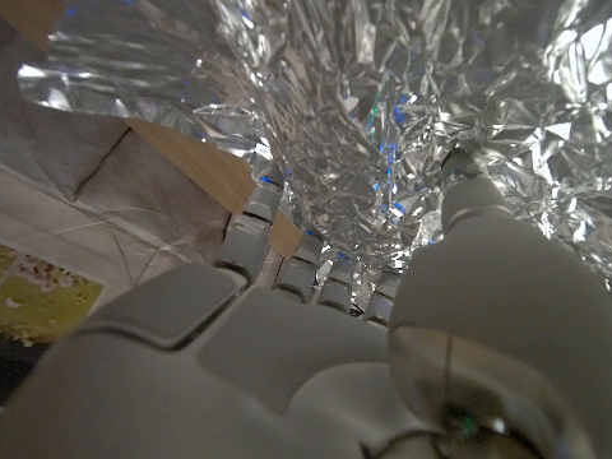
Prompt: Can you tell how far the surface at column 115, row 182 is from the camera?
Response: 38.9 centimetres.

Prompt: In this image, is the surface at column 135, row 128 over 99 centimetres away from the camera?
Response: Nope.

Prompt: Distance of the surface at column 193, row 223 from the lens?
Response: 44.8 centimetres.

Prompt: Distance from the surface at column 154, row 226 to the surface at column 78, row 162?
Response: 9.8 centimetres.

